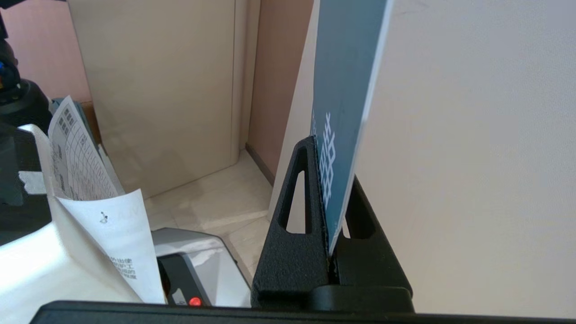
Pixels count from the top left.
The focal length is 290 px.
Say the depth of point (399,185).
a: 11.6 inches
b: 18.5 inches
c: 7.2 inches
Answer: b
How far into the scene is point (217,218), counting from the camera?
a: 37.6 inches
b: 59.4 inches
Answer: a
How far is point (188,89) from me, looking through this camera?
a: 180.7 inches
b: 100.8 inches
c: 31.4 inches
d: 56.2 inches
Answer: c
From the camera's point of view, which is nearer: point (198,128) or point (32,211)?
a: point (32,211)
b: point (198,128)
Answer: a
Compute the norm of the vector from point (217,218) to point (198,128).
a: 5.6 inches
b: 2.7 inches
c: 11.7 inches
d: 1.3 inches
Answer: c
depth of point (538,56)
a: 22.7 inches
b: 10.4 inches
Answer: b
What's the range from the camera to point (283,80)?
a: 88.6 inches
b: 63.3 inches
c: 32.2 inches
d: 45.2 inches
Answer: c
